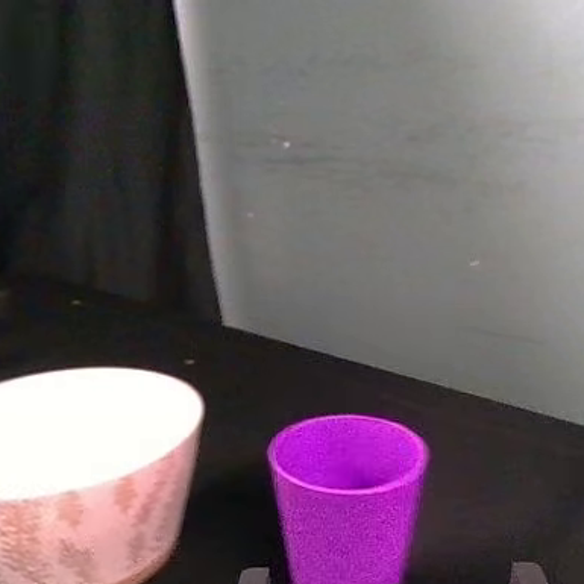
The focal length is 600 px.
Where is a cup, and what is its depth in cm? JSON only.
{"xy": [348, 470], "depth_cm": 28.8}
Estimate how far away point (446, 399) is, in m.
0.485
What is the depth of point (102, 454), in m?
0.346
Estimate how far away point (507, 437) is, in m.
0.435
